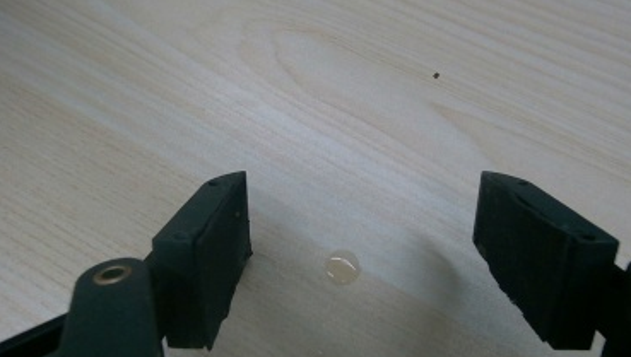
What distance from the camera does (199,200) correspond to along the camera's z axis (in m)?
0.078

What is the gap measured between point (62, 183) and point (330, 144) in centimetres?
8.6

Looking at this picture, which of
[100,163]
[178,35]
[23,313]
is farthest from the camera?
[178,35]

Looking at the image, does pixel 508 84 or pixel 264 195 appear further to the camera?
pixel 508 84

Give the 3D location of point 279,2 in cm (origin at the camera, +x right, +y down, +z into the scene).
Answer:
(-1.6, -7.7, 16.1)

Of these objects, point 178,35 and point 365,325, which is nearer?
point 365,325

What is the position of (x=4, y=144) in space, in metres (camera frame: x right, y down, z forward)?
(-0.100, -0.011, 0.122)

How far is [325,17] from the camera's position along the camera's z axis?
15.9 centimetres

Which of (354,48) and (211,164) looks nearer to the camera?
(211,164)

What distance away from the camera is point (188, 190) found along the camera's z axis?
0.119 m

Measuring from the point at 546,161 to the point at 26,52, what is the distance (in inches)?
7.70

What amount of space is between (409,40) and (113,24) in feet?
0.395

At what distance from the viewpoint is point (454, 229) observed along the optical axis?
0.388 feet

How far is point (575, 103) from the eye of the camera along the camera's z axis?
0.147 meters

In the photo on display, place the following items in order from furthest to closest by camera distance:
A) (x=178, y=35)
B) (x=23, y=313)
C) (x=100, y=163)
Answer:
1. (x=178, y=35)
2. (x=100, y=163)
3. (x=23, y=313)

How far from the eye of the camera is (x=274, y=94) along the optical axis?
13.8 cm

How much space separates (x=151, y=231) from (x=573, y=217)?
10.7 centimetres

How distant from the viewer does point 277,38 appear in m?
0.151

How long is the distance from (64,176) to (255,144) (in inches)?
2.35

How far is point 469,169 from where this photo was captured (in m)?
0.129

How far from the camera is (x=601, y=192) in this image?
12.9 centimetres

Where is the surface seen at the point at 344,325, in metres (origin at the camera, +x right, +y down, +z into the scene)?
(0.008, 0.041, 0.103)

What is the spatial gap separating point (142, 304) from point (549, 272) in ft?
0.234
